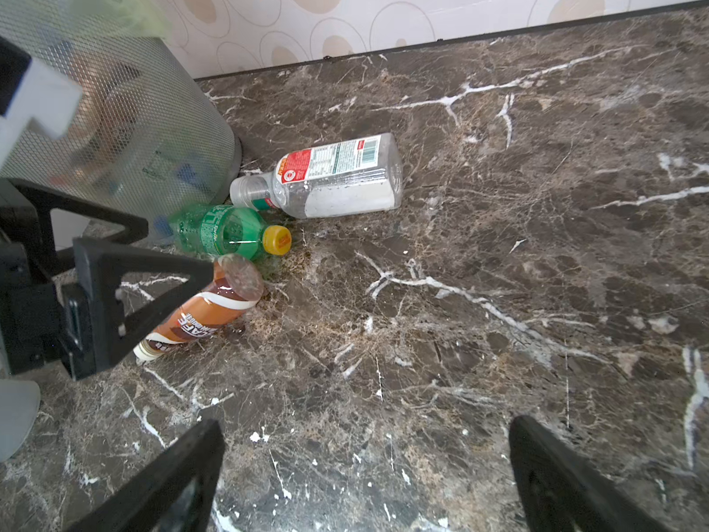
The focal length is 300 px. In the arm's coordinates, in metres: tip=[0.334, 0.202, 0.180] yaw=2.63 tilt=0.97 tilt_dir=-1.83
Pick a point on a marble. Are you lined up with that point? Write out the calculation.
Marble: at (568, 285)
Where the gripper would land if lowered straight down: (437, 429)
Gap right in the picture ≈ 0.115 m
Gap up in the picture ≈ 0.099 m
Picture right, in the arm's axes = (cos(yaw), sin(yaw)) = (cos(2.63), sin(2.63)) = (-0.872, 0.490)
Picture up, in the arm's axes = (-sin(yaw), cos(yaw)) = (-0.490, -0.872)
Move = gap right · picture right + gap up · picture up = 0.115 · (-0.872, 0.490) + 0.099 · (-0.490, -0.872) = (-0.149, -0.030) m
Target = tip + move = (0.334, 0.202) + (-0.149, -0.030) = (0.185, 0.172) m
Length of the move = √((-0.149)² + (-0.030)²) = 0.152 m
Lined up (within 0.02 m)? 0.152 ≥ 0.02, so no
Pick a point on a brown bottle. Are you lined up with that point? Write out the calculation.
Brown bottle: at (231, 294)
Where the gripper would land if lowered straight down: (437, 429)
Gap right in the picture ≈ -0.179 m
Gap up in the picture ≈ 0.107 m
Picture right, in the arm's axes = (cos(yaw), sin(yaw)) = (cos(2.63), sin(2.63)) = (-0.872, 0.490)
Picture up, in the arm's axes = (-sin(yaw), cos(yaw)) = (-0.490, -0.872)
Move = gap right · picture right + gap up · picture up = -0.179 · (-0.872, 0.490) + 0.107 · (-0.490, -0.872) = (0.104, -0.181) m
Target = tip + move = (0.334, 0.202) + (0.104, -0.181) = (0.438, 0.021) m
Length of the move = √(0.104² + (-0.181)²) = 0.209 m
Lined up (within 0.02 m)? 0.209 ≥ 0.02, so no
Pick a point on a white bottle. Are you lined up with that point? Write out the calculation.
White bottle: at (344, 178)
Where the gripper would land if lowered straight down: (437, 429)
Gap right in the picture ≈ -0.061 m
Gap up in the picture ≈ 0.202 m
Picture right, in the arm's axes = (cos(yaw), sin(yaw)) = (cos(2.63), sin(2.63)) = (-0.872, 0.490)
Picture up, in the arm's axes = (-sin(yaw), cos(yaw)) = (-0.490, -0.872)
Move = gap right · picture right + gap up · picture up = -0.061 · (-0.872, 0.490) + 0.202 · (-0.490, -0.872) = (-0.046, -0.206) m
Target = tip + move = (0.334, 0.202) + (-0.046, -0.206) = (0.288, -0.004) m
Length of the move = √((-0.046)² + (-0.206)²) = 0.211 m
Lined up (within 0.02 m)? 0.211 ≥ 0.02, so no
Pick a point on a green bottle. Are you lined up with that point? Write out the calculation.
Green bottle: at (220, 229)
Where the gripper would land if lowered straight down: (437, 429)
Gap right in the picture ≈ -0.205 m
Gap up in the picture ≈ 0.176 m
Picture right, in the arm's axes = (cos(yaw), sin(yaw)) = (cos(2.63), sin(2.63)) = (-0.872, 0.490)
Picture up, in the arm's axes = (-sin(yaw), cos(yaw)) = (-0.490, -0.872)
Move = gap right · picture right + gap up · picture up = -0.205 · (-0.872, 0.490) + 0.176 · (-0.490, -0.872) = (0.093, -0.254) m
Target = tip + move = (0.334, 0.202) + (0.093, -0.254) = (0.427, -0.052) m
Length of the move = √(0.093² + (-0.254)²) = 0.270 m
Lined up (within 0.02 m)? 0.270 ≥ 0.02, so no
